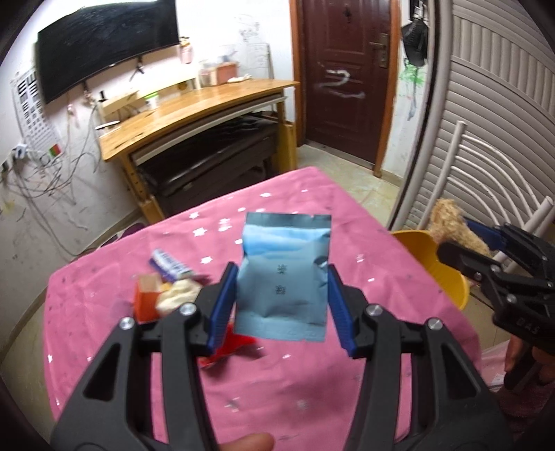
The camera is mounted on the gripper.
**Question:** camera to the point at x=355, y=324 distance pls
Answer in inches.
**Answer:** 2.8 in.

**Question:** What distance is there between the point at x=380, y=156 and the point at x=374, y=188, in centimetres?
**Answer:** 26.9 cm.

